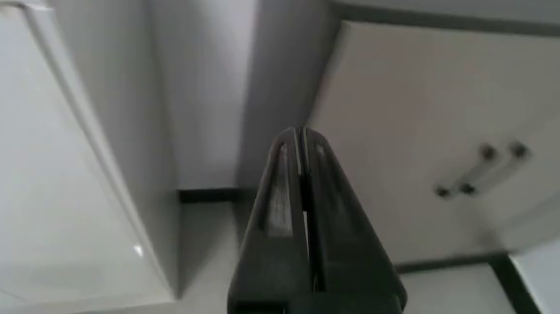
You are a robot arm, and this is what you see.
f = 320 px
point column 456, row 134 z distance from camera:
411 mm
point column 181, row 276 distance from lens:
890 mm
depth at point column 505, row 90:
363 mm
point column 204, row 199 distance from point column 456, row 134:
782 mm
point column 204, row 199 camera depth:
1017 mm
camera depth of point column 443, row 138:
413 mm
point column 462, row 149 camera distance:
446 mm
